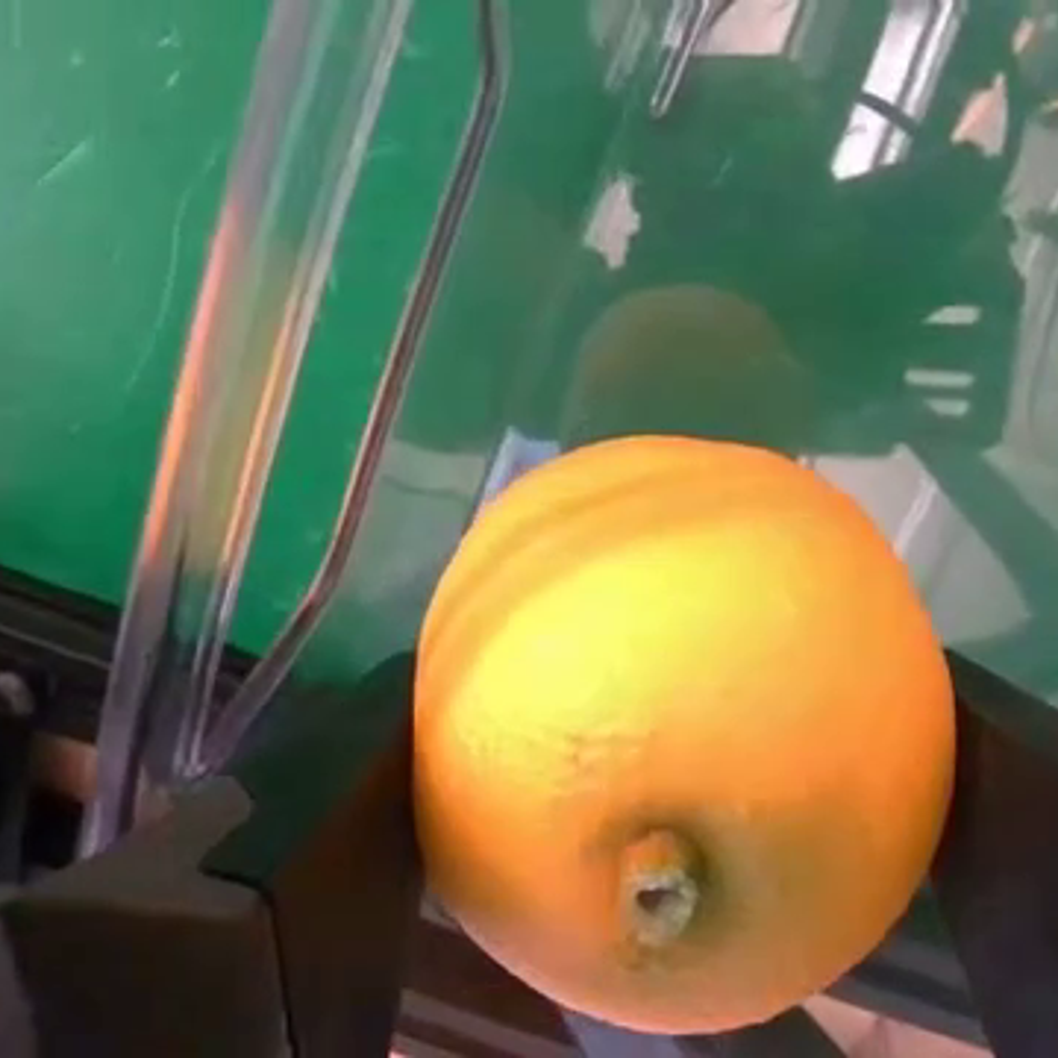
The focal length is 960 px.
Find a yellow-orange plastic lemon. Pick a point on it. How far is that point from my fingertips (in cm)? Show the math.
Where the fingertips would meet: pixel (674, 705), depth ~ 11.0 cm
Yellow-orange plastic lemon: pixel (686, 686), depth ~ 7.7 cm
Forward = object depth - fingertip depth = 7.7 - 11.0 = -3.3 cm
Right of the fingertips ~ -0.2 cm
Down from the fingertips ~ -0.7 cm
Total distance = sqrt(forward**2 + right**2 + down**2) = sqrt((-3.3)**2 + (-0.2)**2 + (-0.7)**2) = 3.4 cm
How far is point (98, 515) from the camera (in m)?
0.178
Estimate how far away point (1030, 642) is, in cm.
16.7
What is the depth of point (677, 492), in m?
0.089
